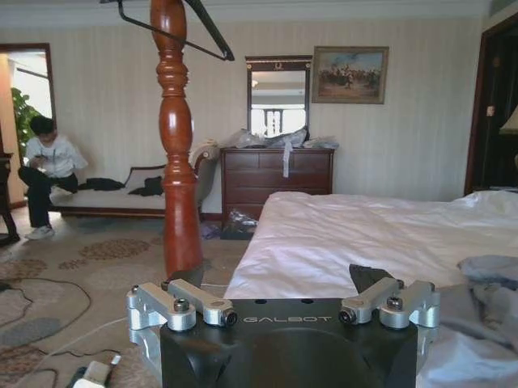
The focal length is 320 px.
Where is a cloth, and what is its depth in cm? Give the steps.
Position in the image: (63, 158)
Edge pixels: (41, 168), (70, 141)
Apparent span = √((70 - 41)² + (168 - 141)²) = 40 px
True span ≈ 38.5 cm
Distance from the camera = focal length × true span / apparent span = 320 × 38.5 / 40 = 308.0 cm
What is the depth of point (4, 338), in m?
1.504
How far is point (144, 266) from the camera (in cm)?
243.6
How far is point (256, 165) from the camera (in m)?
3.335
